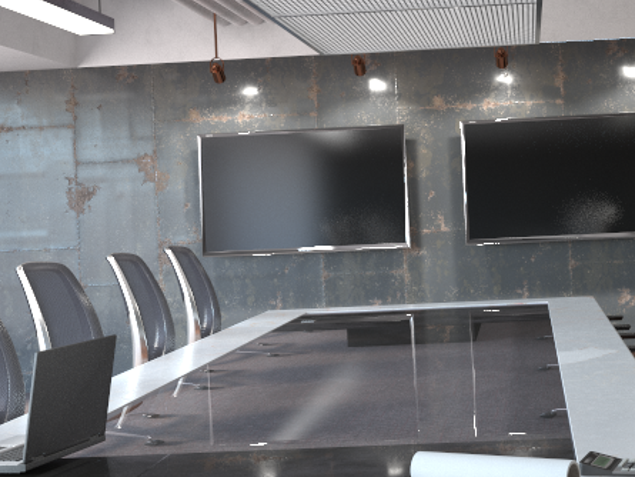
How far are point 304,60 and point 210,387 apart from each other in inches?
233

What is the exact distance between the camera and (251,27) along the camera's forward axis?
10023mm

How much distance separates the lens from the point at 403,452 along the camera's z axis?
3013 millimetres

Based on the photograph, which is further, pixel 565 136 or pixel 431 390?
pixel 565 136

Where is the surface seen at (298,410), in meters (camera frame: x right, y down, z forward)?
(-0.05, 0.50, 3.74)

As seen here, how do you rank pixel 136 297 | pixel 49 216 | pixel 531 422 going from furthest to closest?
pixel 49 216 → pixel 136 297 → pixel 531 422

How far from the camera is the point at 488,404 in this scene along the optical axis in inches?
142

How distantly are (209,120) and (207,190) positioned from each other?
56cm

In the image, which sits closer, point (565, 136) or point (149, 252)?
point (565, 136)

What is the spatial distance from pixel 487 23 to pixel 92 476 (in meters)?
4.52

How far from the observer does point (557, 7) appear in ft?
31.5

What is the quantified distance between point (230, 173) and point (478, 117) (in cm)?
197

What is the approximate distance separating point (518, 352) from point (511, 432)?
1.67 meters

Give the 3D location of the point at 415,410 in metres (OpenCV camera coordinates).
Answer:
(0.28, 0.49, 3.60)

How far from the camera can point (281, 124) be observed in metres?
10.0

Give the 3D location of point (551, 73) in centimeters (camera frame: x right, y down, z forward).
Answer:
(181, -128, 964)

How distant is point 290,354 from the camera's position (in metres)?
5.20

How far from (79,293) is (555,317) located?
221 cm

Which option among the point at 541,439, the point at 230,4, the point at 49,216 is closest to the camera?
the point at 541,439

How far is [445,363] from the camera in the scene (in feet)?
15.1

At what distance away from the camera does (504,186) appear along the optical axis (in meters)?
9.61

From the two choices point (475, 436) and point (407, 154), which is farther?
point (407, 154)

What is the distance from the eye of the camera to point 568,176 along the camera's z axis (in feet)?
31.2
